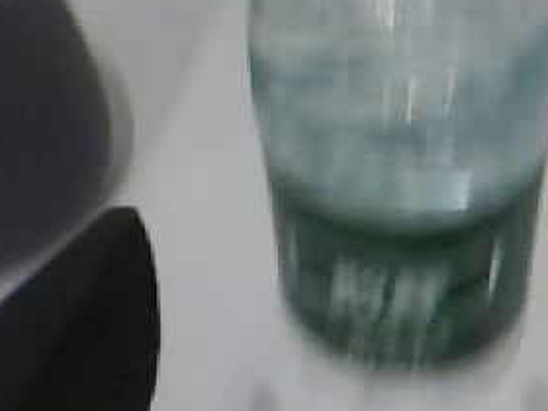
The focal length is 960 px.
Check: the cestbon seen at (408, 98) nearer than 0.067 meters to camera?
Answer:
No.
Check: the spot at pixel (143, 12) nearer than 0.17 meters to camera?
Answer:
No.
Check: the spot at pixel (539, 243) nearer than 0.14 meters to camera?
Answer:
No.
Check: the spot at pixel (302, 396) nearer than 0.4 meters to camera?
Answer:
Yes.
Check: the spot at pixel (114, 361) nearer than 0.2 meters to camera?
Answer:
Yes.
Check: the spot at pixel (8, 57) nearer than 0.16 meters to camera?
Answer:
No.
